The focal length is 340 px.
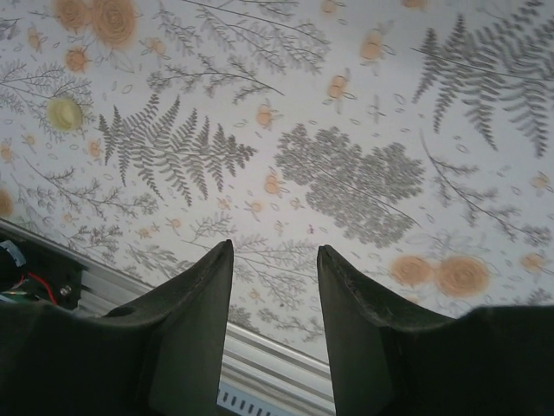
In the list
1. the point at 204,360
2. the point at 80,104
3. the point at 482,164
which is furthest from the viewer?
the point at 80,104

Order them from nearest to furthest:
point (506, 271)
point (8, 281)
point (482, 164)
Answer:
point (482, 164), point (506, 271), point (8, 281)

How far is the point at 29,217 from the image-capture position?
1.286 feet

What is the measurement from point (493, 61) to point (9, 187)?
483 millimetres

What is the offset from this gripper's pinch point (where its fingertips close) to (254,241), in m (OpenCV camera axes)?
(-0.022, 0.014, 0.177)

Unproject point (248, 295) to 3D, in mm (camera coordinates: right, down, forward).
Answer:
(-32, 91, 350)

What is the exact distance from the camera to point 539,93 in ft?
0.75

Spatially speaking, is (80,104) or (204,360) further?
(80,104)

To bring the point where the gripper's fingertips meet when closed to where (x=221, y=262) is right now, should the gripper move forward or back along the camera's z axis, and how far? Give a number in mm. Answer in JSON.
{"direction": "back", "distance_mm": 32}

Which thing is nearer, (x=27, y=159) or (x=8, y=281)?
(x=27, y=159)

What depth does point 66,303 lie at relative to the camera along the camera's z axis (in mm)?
409

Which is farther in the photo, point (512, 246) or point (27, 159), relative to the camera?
point (27, 159)

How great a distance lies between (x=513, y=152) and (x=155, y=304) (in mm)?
266

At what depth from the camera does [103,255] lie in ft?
1.26

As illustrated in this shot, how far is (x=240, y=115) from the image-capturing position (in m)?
0.29

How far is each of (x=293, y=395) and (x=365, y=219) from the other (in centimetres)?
23.1

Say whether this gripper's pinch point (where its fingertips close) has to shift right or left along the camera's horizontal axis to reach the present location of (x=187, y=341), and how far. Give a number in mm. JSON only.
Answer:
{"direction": "left", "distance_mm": 18}

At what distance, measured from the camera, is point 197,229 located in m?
0.34

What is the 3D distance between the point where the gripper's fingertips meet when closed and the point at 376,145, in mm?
156

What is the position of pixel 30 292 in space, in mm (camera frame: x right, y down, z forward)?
(-309, 107, 420)

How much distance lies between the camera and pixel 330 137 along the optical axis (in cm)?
27.4

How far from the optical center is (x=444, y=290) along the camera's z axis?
29.5 cm

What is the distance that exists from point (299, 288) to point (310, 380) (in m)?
0.12

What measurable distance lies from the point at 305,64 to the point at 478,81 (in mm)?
123

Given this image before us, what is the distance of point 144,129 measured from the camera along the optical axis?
313 mm

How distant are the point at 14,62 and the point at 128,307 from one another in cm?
36.6

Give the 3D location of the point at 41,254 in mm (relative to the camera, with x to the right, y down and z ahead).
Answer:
(-279, 56, 396)
